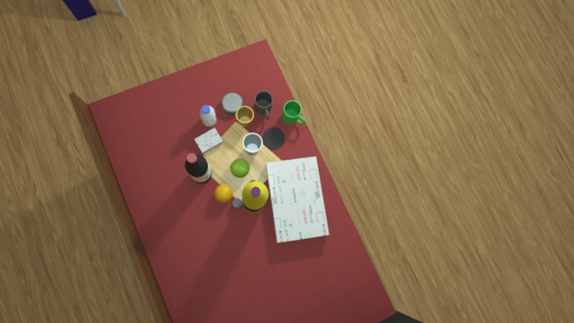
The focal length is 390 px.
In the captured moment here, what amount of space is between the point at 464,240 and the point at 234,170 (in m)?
1.707

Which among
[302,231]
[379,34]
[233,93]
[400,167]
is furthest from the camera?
[379,34]

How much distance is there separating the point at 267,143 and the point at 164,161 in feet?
1.331

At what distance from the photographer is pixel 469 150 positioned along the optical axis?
259.5 cm

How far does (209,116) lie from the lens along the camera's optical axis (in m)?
1.468

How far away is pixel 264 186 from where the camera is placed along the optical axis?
1.298m

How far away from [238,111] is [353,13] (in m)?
1.592

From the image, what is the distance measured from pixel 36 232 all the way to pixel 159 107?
4.192ft

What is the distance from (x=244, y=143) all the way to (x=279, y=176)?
0.601 ft

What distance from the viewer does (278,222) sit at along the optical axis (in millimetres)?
1467

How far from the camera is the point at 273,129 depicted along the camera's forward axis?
159.2cm

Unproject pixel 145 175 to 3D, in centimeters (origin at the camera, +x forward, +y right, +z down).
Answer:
(150.6, -54.3, 5.3)

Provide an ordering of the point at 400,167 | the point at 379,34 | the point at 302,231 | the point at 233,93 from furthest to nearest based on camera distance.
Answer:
the point at 379,34
the point at 400,167
the point at 233,93
the point at 302,231

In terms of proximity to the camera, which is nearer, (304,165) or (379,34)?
(304,165)

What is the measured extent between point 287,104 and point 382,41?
144.4 cm

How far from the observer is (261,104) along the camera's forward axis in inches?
63.31

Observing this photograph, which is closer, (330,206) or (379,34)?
(330,206)

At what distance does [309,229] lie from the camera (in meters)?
1.474

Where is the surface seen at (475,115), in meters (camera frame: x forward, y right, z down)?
(2.652, 1.276, -0.310)

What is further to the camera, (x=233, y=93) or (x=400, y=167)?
(x=400, y=167)

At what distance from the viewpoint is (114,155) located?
1509 mm

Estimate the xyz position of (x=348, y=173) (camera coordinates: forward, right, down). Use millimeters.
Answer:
(2476, 386, 79)

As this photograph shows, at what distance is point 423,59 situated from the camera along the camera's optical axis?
2.698m
